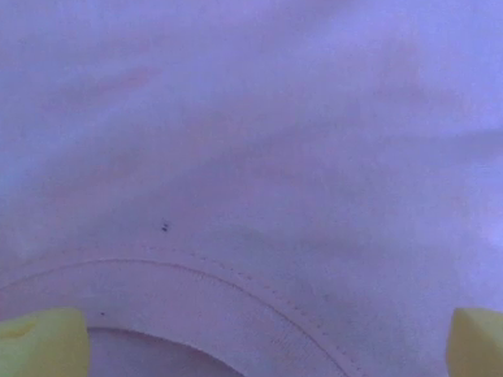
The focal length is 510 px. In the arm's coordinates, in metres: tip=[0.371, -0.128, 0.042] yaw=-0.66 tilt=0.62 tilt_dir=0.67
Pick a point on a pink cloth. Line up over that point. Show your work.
Pink cloth: pixel (267, 99)
Going straight down, the gripper lands at: (249, 314)
Offset right in the image ~ 0.004 m
Offset up in the image ~ 0.050 m
Image right, in the arm's axes = (cos(yaw), sin(yaw)) = (cos(-0.66), sin(-0.66)) = (0.790, -0.613)
Image up, in the arm's axes = (-sin(yaw), cos(yaw)) = (0.613, 0.790)
Move = offset right * image right + offset up * image up = 0.004 * (0.790, -0.613) + 0.050 * (0.613, 0.790) = (0.034, 0.037) m
Target = tip + move = (0.371, -0.128) + (0.034, 0.037) = (0.405, -0.091) m
Distance to move = sqrt(0.034**2 + 0.037**2) = 0.050 m
Already lined up (within 0.02 m)? 0.050 >= 0.02, so no
